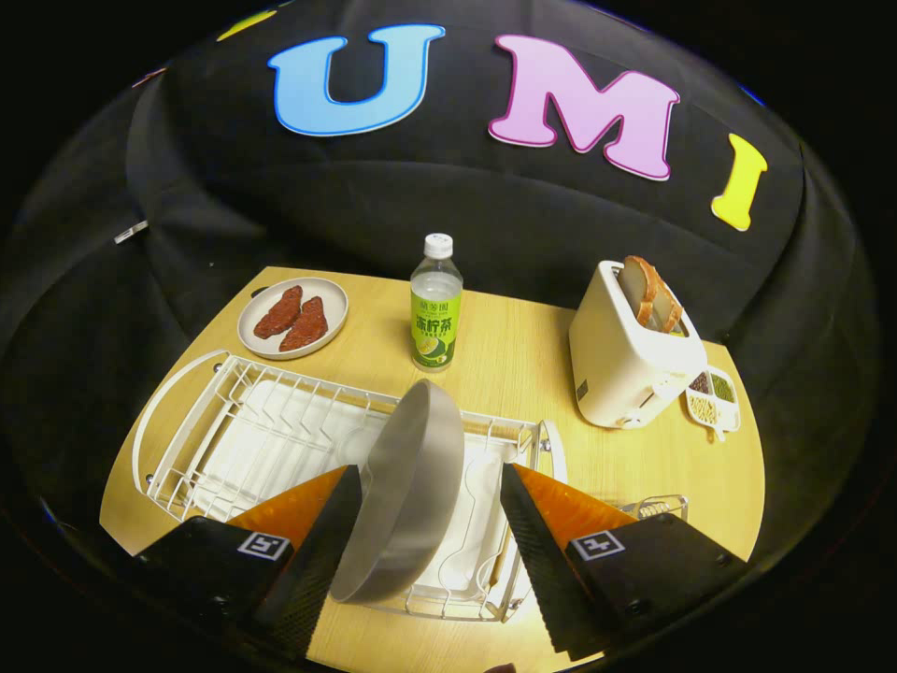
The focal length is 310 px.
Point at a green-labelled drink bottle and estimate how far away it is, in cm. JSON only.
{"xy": [435, 304], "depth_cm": 32.2}
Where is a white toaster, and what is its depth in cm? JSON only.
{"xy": [633, 359], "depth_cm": 27.0}
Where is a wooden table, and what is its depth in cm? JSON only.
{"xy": [523, 356], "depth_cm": 44.7}
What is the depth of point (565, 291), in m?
0.601
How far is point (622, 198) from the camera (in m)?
0.414
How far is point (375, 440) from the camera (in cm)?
32.9
